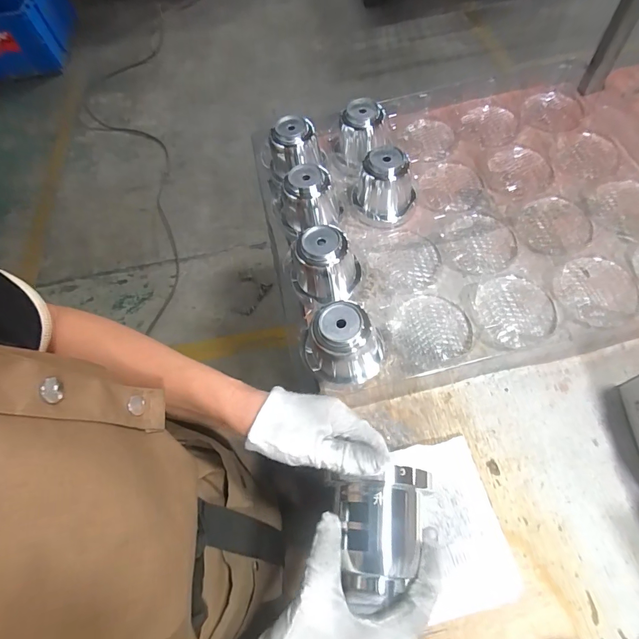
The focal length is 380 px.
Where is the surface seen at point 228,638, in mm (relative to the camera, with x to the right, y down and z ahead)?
(-77, 272, 333)

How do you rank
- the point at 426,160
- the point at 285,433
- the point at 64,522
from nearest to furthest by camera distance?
the point at 64,522 → the point at 285,433 → the point at 426,160

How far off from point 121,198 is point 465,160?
1554 mm

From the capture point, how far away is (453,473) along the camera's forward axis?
38.4cm

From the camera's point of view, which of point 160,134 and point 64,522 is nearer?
point 64,522

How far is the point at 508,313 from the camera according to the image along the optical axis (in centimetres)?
45.6

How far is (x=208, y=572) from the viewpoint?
0.334m

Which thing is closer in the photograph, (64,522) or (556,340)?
(64,522)

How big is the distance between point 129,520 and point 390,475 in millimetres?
173

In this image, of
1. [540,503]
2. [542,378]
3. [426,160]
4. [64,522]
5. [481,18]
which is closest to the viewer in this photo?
[64,522]

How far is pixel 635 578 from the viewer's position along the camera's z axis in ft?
1.095

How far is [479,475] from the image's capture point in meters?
0.385

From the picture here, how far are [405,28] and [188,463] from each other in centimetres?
246.9

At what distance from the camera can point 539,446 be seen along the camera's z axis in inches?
15.29

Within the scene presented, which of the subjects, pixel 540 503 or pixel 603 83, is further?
pixel 603 83

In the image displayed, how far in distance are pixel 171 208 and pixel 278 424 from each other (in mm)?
1673

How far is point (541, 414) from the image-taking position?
15.80 inches

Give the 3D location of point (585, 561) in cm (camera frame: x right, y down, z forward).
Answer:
(24.5, 22.2, 34.3)

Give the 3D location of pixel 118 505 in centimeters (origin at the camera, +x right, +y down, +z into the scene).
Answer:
(-11.2, 10.4, 21.9)

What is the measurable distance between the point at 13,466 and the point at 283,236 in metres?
0.396

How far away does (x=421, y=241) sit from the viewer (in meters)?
0.520

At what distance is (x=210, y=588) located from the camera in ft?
1.083

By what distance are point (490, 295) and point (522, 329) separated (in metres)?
0.056
